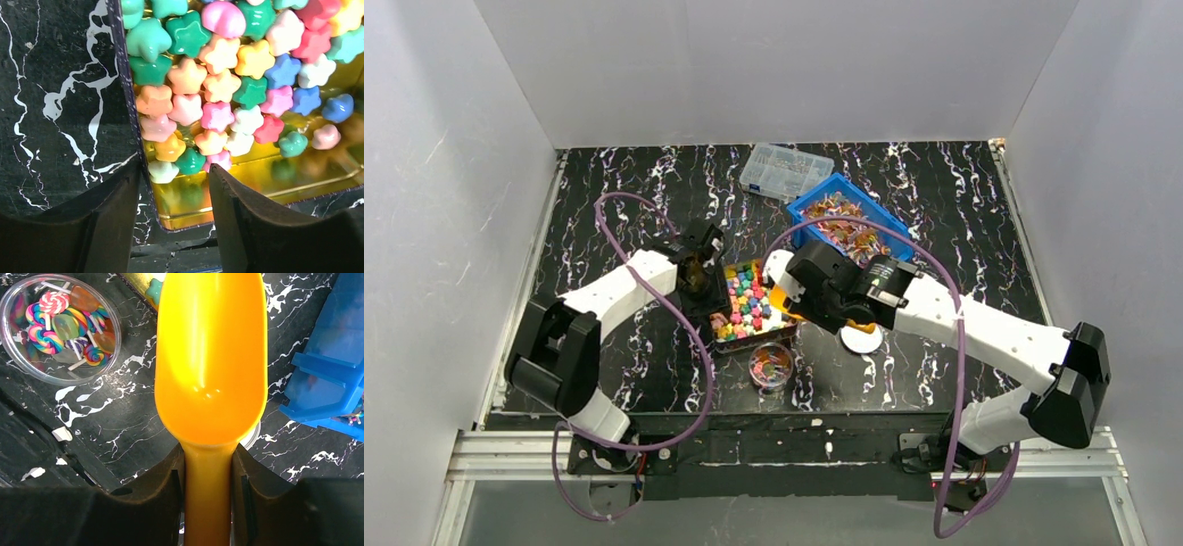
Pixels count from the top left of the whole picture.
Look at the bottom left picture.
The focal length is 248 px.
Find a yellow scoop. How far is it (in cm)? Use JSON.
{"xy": [210, 358], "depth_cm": 14.8}
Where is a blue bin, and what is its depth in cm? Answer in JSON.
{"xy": [358, 341], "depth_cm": 23.2}
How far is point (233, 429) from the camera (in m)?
0.12
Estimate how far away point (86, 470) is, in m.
0.30
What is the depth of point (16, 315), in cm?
20.3
